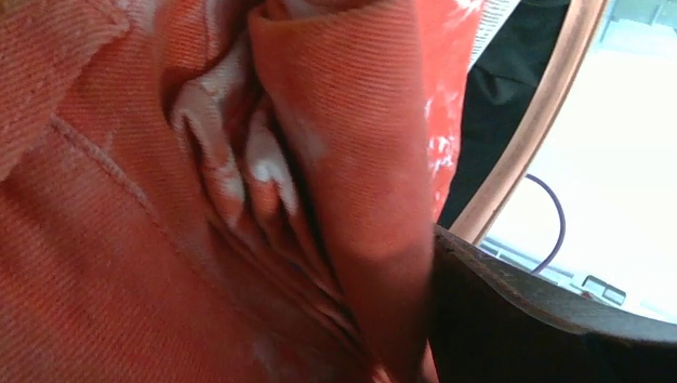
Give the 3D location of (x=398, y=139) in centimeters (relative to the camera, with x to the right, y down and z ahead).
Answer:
(1.1, -1.0, 8.8)

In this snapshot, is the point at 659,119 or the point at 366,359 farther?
the point at 659,119

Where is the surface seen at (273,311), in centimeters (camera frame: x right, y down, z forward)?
(-1.6, 2.8, 11.0)

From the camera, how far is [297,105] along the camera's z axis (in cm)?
8.7

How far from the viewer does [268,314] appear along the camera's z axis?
0.11m

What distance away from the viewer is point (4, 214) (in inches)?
2.73

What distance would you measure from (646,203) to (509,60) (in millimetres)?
427

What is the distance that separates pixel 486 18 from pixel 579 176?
513 millimetres

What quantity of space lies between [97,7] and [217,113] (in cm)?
3.1

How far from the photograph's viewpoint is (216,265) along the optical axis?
0.10m

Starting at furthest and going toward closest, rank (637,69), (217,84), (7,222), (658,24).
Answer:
(637,69) > (658,24) > (217,84) > (7,222)

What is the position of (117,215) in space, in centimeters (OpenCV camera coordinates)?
(-4.1, 0.5, 8.3)

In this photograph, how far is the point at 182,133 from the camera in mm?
92

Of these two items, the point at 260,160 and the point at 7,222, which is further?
the point at 260,160

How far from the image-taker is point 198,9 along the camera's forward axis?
0.298 feet

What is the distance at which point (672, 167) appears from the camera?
2.024ft

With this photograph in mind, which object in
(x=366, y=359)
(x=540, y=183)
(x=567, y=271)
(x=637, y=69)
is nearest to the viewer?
(x=366, y=359)

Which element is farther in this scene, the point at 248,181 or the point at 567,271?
the point at 567,271

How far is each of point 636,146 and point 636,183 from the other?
0.199 ft

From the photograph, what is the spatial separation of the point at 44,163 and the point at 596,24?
1.253 ft

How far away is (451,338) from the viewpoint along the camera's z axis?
11.6 centimetres

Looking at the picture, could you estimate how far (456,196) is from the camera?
356 millimetres
